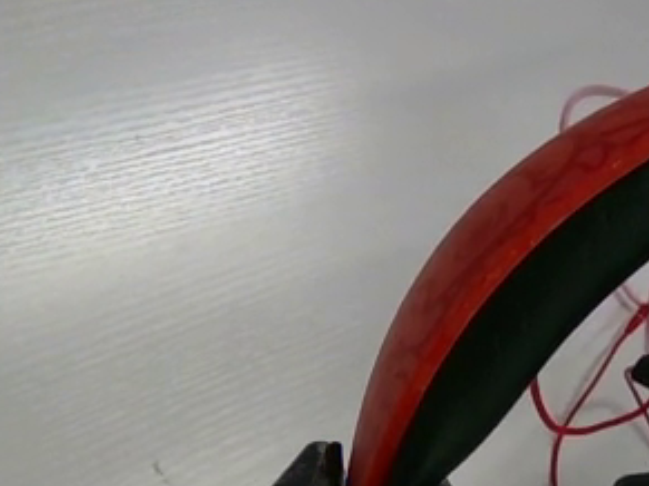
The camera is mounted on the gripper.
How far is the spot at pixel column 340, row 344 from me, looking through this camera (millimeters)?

~436 mm.

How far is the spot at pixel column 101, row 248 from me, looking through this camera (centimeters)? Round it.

~40 cm.

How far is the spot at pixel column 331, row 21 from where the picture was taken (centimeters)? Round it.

~48 cm.

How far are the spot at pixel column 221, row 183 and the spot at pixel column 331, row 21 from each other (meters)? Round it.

~0.11 m.

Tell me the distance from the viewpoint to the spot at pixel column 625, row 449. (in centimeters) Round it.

~49 cm.

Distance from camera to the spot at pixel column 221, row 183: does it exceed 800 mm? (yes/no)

No.

